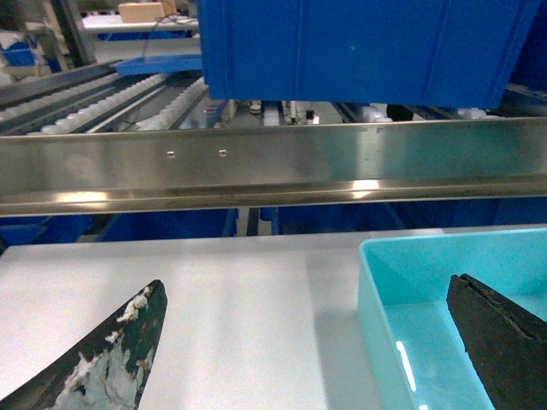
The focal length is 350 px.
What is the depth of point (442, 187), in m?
0.43
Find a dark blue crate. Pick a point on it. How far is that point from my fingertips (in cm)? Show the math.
Where the fingertips would meet: at (311, 291), depth: about 10.0 cm
Dark blue crate: at (447, 53), depth: about 47.6 cm
Forward = object depth - fingertip depth = 47.6 - 10.0 = 37.6 cm
Right of the fingertips: about 22.1 cm
Down from the fingertips: about -24.4 cm
Distance = sqrt(forward^2 + right^2 + down^2) = sqrt(37.6^2 + 22.1^2 + (-24.4)^2) = 50.0 cm
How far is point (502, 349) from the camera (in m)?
0.08
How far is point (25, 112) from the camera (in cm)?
64.8
